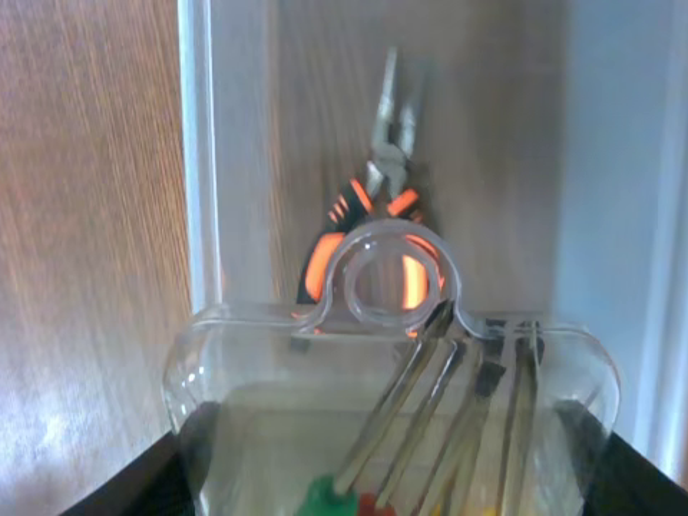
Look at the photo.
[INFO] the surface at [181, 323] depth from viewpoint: 270mm
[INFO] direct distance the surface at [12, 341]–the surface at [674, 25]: 410mm
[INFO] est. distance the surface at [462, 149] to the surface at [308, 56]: 97mm
